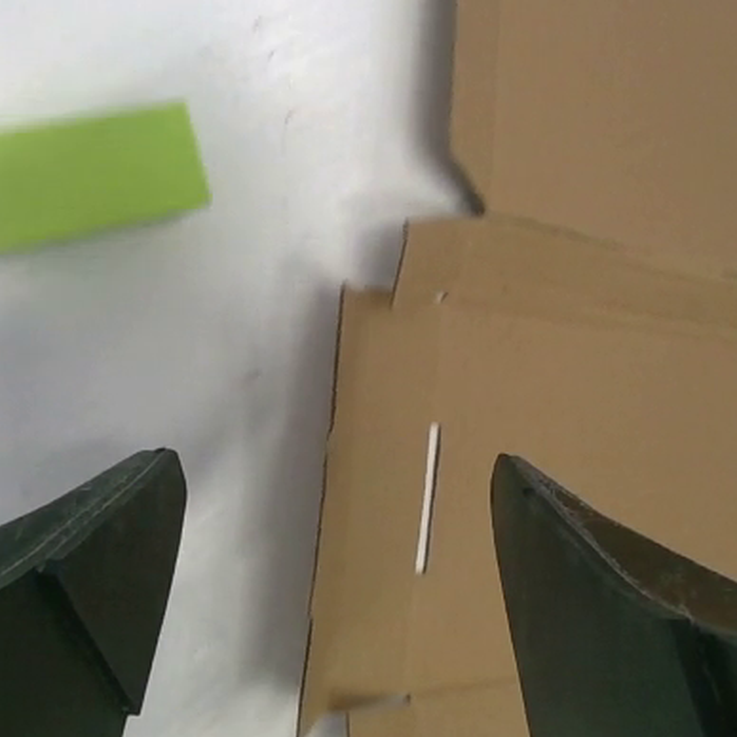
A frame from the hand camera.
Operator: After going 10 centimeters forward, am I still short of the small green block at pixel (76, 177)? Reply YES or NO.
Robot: NO
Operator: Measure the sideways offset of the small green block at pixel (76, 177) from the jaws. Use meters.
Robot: From here, 0.058 meters to the left.
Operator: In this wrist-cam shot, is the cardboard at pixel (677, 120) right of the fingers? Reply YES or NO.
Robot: YES
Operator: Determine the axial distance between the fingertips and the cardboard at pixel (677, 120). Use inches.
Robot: 7.1 inches along the approach axis.
